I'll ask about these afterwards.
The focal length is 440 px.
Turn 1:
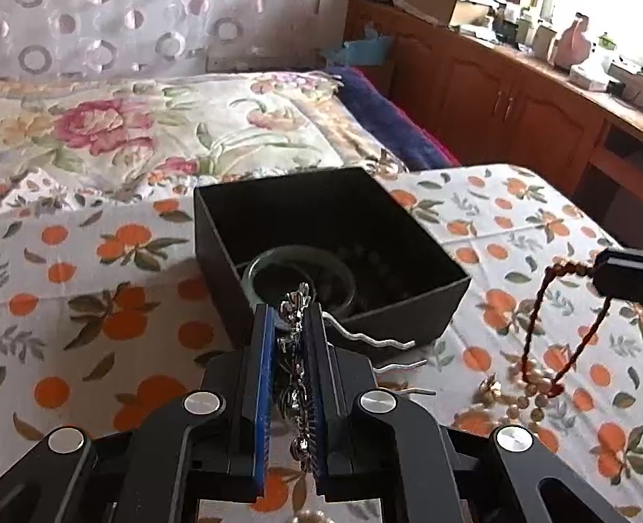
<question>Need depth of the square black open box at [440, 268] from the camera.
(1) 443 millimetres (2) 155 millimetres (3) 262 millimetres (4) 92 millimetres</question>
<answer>3</answer>
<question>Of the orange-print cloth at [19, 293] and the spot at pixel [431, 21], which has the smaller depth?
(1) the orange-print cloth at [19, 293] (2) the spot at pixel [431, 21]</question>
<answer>1</answer>
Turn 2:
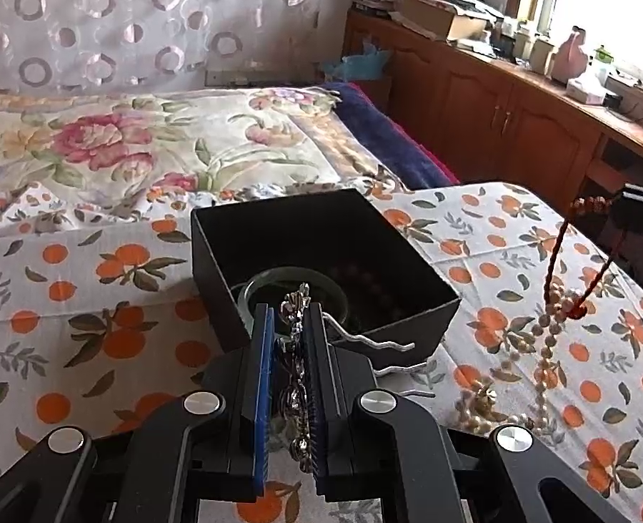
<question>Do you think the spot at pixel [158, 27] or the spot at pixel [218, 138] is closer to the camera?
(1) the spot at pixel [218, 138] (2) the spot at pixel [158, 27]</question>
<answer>1</answer>
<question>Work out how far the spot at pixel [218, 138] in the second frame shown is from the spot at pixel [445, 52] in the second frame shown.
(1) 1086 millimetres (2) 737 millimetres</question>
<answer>1</answer>
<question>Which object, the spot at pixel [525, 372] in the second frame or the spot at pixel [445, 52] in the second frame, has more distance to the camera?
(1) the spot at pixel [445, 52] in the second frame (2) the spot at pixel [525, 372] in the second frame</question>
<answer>1</answer>
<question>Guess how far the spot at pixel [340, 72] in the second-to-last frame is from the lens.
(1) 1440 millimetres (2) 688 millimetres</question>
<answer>1</answer>
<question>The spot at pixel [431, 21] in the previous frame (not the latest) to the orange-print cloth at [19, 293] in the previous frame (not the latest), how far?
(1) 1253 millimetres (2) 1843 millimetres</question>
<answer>2</answer>
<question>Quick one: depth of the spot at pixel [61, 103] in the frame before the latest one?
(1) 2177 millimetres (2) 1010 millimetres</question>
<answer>2</answer>
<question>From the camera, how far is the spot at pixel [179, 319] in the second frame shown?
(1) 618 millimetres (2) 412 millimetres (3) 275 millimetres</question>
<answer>3</answer>
